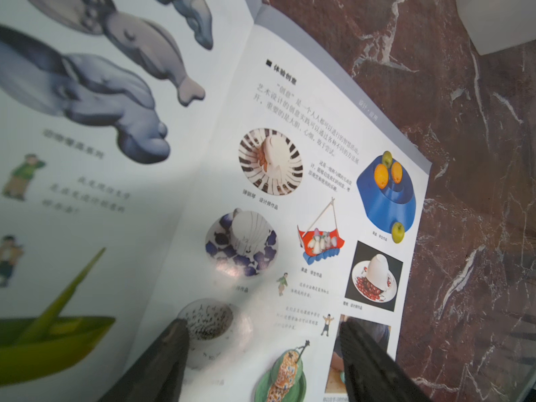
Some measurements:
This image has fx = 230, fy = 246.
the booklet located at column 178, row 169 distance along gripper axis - 3.0 cm.
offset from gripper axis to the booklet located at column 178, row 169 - Left: 3.7 cm, then up: 5.5 cm.
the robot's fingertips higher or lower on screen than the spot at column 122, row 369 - Higher.
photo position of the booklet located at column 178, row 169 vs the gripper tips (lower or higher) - Higher.
